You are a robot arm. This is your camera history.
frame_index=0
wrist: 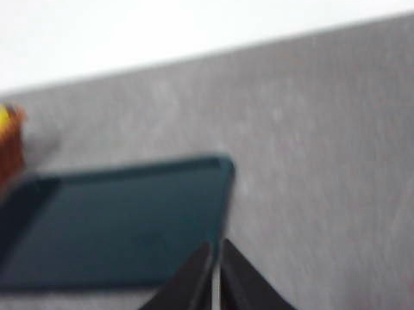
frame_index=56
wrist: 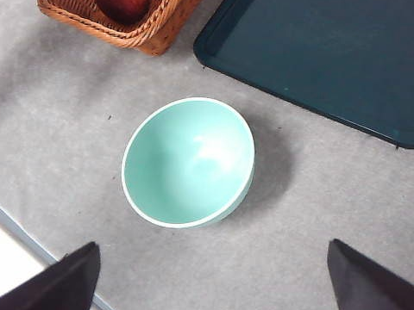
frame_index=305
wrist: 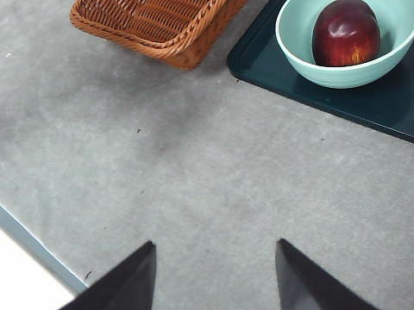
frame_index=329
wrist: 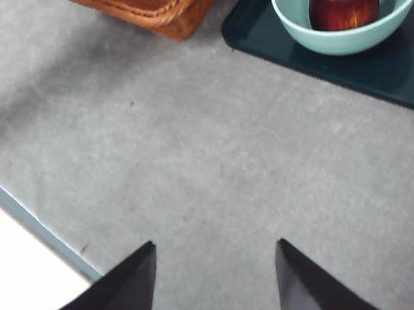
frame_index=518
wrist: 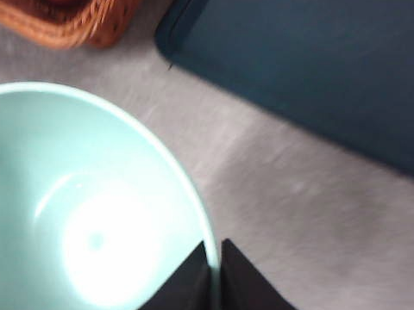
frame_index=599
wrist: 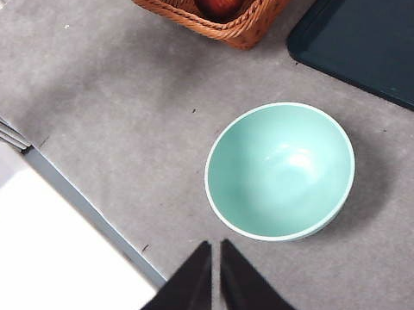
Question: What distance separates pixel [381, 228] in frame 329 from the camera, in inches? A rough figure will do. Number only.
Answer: 11

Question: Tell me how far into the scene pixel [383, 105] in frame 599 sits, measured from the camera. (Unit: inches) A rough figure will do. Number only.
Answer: 14

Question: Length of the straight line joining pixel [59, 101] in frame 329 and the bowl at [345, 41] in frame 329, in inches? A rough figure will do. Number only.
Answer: 13

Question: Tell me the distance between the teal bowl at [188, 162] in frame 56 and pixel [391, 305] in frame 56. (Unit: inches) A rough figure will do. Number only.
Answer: 12

